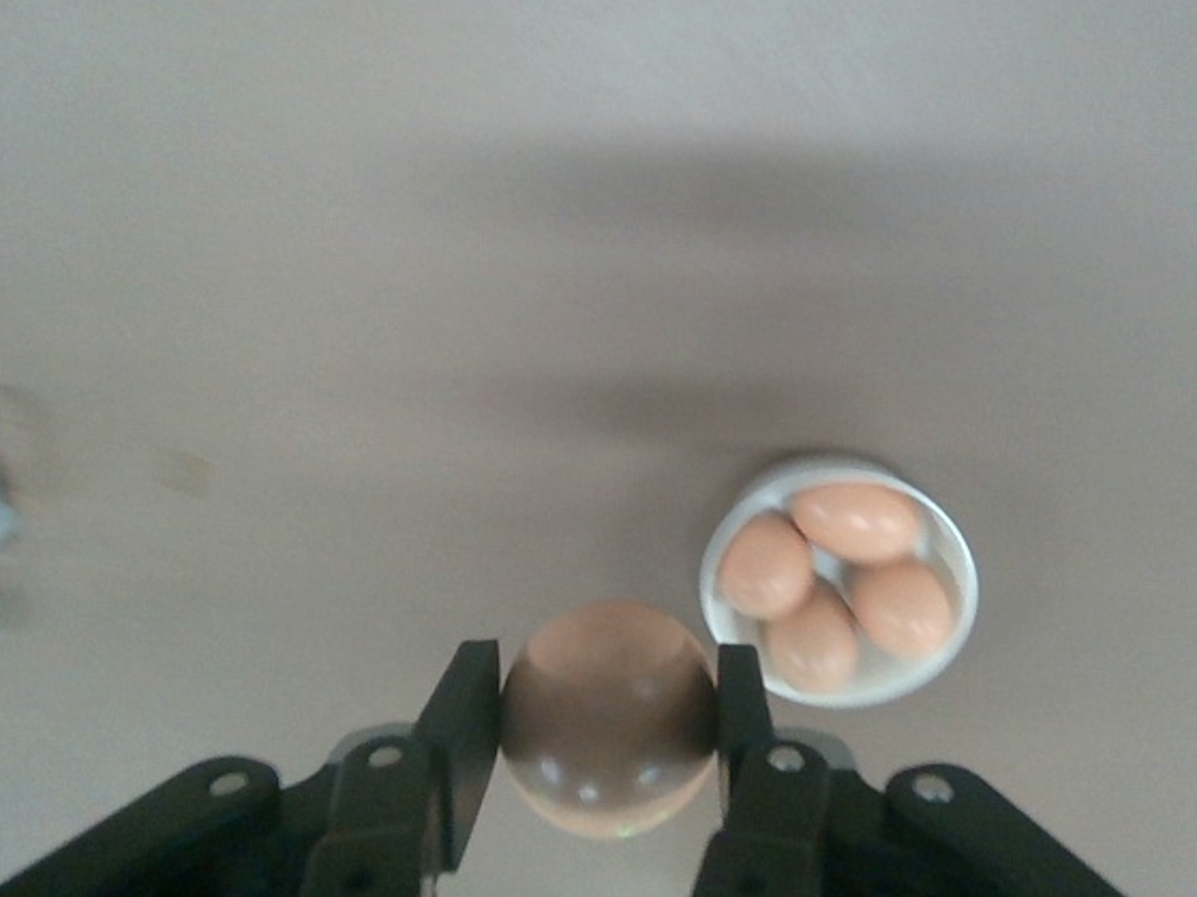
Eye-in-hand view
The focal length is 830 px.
Q1. If only the right half of the picture were kept, would the egg at [855, 521] be cropped out?
A1. No.

Q2. Is the white bowl at [883, 677] closer to the right or left edge of the photo?
A2. Right.

